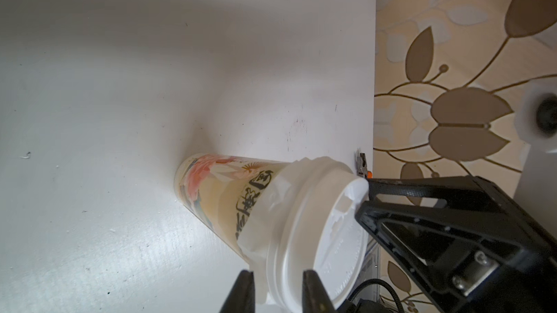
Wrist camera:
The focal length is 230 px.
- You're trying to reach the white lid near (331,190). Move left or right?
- My answer: right.
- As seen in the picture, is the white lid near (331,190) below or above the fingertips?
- In the picture, the white lid near (331,190) is above the fingertips.
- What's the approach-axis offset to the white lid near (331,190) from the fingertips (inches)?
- 1.5 in or so.
